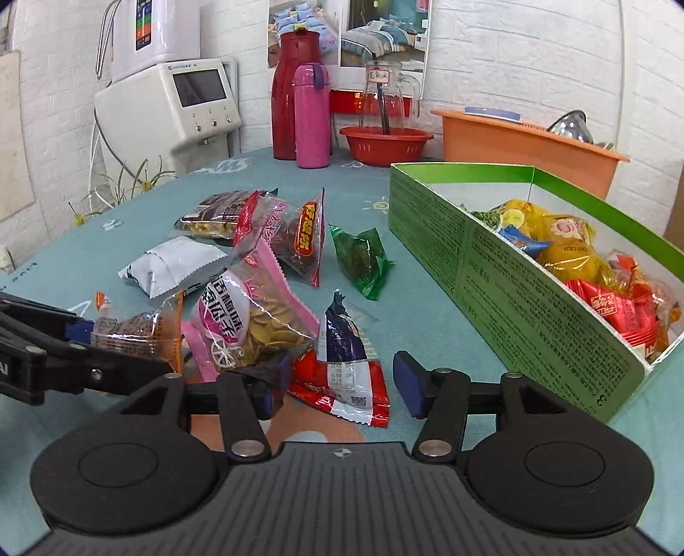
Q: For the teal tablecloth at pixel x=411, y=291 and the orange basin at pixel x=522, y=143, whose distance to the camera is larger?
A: the orange basin
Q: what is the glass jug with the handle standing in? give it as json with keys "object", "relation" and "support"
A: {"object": "glass jug", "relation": "in", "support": "red plastic basin"}
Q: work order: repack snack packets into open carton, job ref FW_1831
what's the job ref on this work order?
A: FW_1831
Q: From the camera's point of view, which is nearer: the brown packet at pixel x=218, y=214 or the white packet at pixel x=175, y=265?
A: The white packet is nearer the lens.
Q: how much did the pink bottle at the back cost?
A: can't tell from the photo
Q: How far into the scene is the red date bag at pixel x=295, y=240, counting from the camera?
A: Depth: 0.232 m.
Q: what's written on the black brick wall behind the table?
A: the brick wall is white, not black
